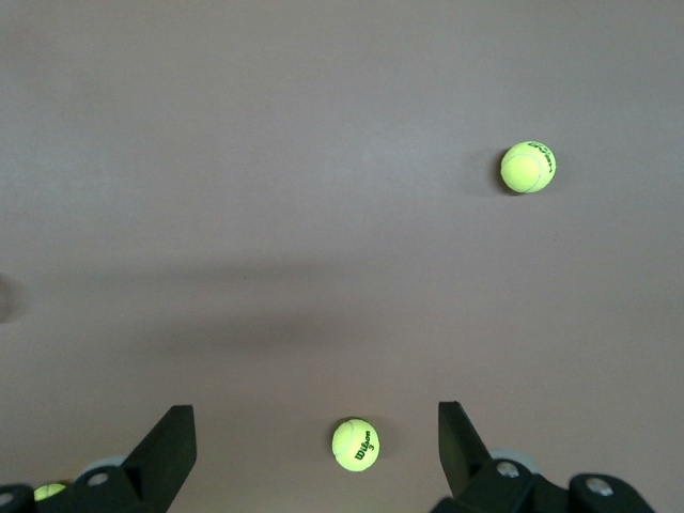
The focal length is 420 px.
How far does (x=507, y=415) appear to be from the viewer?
0.627 metres

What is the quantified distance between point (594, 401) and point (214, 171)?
0.658m

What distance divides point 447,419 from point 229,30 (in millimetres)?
574

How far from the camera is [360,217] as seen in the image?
1.915ft

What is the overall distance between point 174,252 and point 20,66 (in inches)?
12.52

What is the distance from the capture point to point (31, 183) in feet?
1.882

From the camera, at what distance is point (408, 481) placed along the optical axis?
2.108ft

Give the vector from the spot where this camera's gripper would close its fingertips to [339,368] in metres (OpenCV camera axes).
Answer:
(0.003, 0.104, 0.452)

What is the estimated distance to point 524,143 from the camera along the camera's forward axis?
52.9 cm

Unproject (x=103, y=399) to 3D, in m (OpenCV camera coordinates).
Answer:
(-0.365, 0.213, 0.620)

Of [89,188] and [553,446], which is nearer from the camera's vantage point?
[89,188]

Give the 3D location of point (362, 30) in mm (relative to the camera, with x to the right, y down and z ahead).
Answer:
(24, -304, 548)

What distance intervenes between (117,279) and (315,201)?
1.015ft

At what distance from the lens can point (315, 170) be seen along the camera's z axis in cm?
57.4

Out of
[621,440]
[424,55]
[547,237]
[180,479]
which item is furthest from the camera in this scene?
[621,440]

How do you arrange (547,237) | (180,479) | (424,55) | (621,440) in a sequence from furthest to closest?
1. (621,440)
2. (547,237)
3. (424,55)
4. (180,479)

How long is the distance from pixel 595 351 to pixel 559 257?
0.514 ft

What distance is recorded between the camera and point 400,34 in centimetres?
54.9

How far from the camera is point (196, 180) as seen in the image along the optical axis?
1.886ft

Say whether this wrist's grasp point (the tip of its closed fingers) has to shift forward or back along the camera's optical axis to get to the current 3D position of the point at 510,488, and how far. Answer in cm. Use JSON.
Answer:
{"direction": "back", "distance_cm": 6.7}

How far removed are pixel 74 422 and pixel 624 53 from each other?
954 mm

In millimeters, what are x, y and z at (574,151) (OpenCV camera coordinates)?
(321, -149, 573)

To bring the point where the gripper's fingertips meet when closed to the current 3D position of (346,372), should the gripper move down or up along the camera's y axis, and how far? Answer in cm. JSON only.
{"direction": "down", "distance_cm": 11.1}

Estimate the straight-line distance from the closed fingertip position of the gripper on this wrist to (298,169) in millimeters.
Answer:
452

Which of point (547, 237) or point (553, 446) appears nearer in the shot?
point (547, 237)

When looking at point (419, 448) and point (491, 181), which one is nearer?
point (491, 181)

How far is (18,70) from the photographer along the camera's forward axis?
0.553 m
